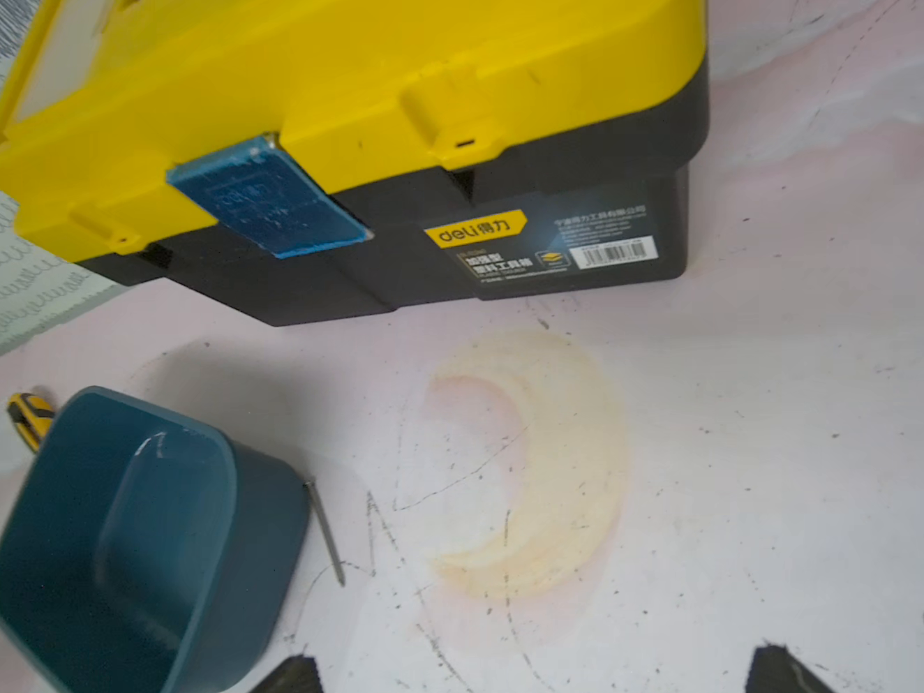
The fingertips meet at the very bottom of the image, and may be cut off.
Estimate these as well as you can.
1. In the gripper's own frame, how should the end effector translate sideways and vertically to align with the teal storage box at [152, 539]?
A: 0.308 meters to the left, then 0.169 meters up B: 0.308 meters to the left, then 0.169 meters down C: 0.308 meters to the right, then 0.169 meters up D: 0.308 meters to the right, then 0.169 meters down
B
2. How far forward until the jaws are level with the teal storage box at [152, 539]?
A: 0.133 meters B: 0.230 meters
B
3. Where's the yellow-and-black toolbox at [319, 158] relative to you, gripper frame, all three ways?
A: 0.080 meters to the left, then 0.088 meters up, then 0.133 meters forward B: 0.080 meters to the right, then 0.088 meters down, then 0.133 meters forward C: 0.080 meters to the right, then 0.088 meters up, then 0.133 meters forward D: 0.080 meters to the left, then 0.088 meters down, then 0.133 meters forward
A
